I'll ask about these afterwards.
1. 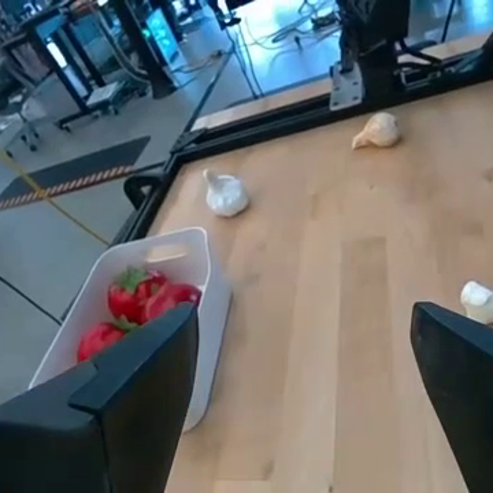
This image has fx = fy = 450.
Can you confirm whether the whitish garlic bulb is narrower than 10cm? Yep
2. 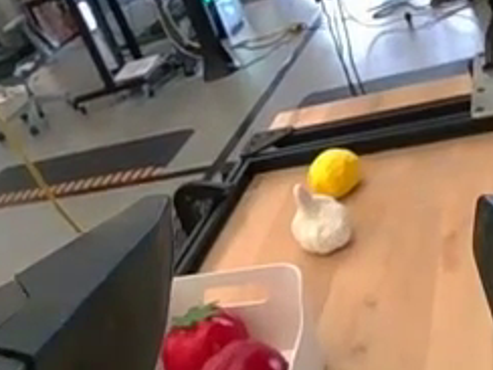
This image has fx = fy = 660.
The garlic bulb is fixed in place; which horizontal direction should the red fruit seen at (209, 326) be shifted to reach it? Right
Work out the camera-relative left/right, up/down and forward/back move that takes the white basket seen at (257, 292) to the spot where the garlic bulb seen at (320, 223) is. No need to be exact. Right by 6cm; up by 3cm; forward by 12cm
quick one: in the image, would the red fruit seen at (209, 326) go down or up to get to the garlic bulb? Up
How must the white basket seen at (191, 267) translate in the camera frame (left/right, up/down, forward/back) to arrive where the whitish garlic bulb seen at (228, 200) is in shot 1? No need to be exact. Right by 3cm; up by 9cm; forward by 10cm
